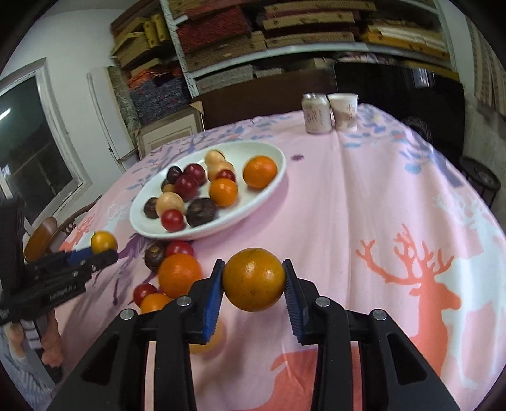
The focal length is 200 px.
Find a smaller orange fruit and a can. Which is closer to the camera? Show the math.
Smaller orange fruit: at (224, 189), depth ≈ 23.8 cm
Can: at (315, 103), depth ≈ 35.6 cm
Compare the depths: 23.8 < 35.6
Answer: smaller orange fruit
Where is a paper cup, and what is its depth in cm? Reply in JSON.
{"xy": [343, 103], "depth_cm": 33.9}
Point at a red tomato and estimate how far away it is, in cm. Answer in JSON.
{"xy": [146, 289], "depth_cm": 16.0}
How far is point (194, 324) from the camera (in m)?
0.064
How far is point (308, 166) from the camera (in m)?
0.301
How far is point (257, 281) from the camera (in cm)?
9.5
